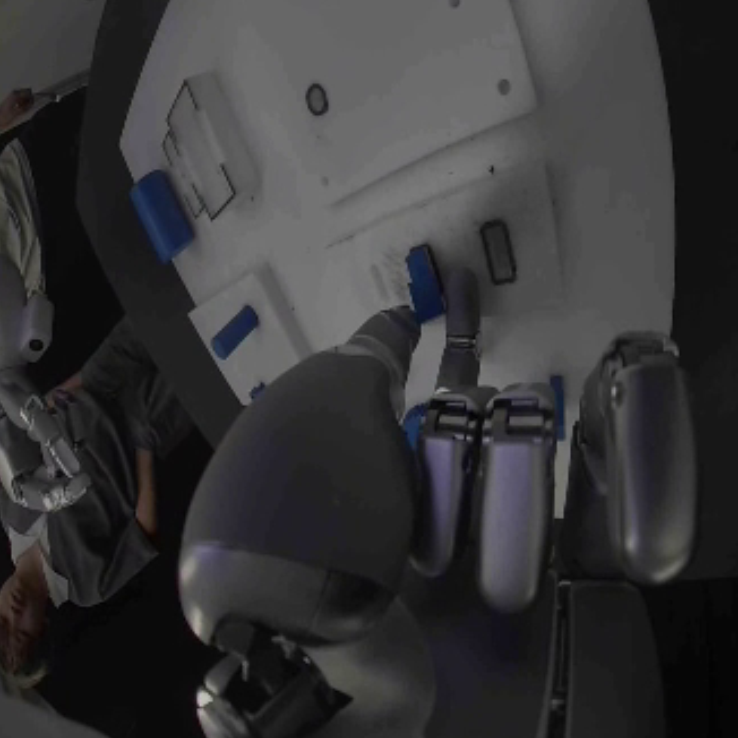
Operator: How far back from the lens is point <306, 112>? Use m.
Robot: 0.125 m
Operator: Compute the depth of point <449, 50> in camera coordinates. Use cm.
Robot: 8.5 cm
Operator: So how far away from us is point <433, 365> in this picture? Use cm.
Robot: 18.4 cm
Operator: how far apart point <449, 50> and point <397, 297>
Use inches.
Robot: 3.8 in
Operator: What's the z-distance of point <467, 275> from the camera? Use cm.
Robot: 12.9 cm
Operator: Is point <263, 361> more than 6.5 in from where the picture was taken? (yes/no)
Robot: yes
